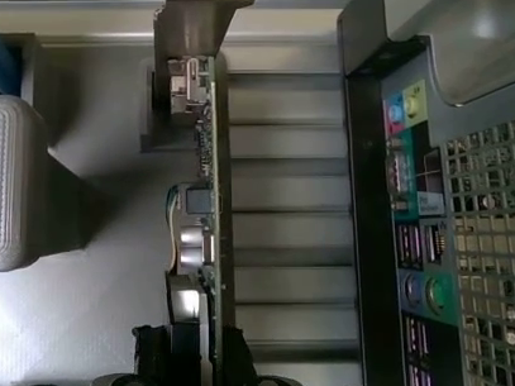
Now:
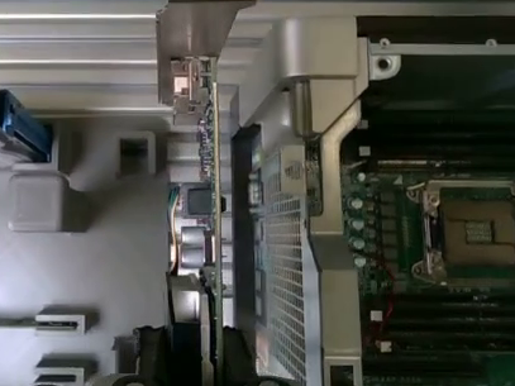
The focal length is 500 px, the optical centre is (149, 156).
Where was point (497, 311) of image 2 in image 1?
out of view
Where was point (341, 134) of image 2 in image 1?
out of view
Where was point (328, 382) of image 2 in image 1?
out of view
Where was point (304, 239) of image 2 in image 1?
out of view
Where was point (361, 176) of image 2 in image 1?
out of view
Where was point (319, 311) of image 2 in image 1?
out of view
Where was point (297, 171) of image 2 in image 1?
out of view
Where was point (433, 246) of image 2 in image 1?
out of view
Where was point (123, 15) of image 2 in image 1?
out of view
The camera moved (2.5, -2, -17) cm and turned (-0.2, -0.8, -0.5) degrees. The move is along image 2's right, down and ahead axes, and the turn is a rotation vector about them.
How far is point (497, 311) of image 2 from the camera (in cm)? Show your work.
In image 1: out of view, so can't triangulate
Estimated depth: about 35.2 cm
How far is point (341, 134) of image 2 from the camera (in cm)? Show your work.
In image 1: out of view, so can't triangulate
Estimated depth: about 24.1 cm
